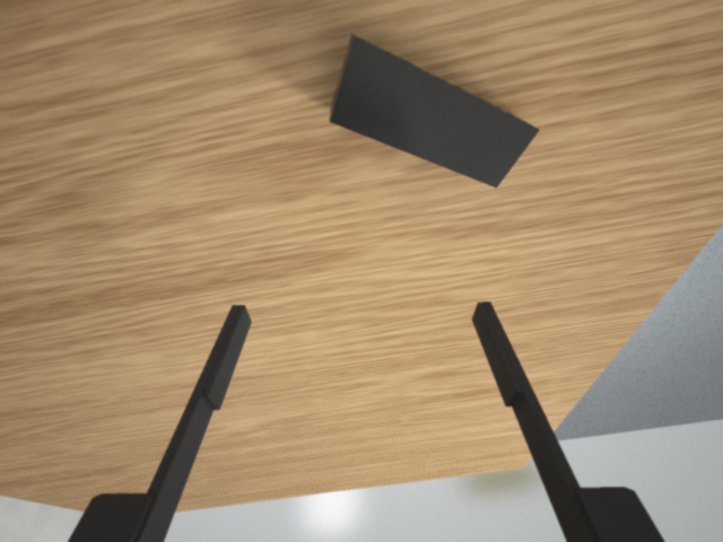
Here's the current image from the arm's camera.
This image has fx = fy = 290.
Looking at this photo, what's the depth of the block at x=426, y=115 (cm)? 13.5
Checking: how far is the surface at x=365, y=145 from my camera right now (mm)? 165
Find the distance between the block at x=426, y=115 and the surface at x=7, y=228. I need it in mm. 266
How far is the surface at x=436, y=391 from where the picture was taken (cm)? 38.8
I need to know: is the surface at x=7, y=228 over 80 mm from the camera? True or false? true
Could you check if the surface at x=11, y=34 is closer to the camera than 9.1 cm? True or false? false
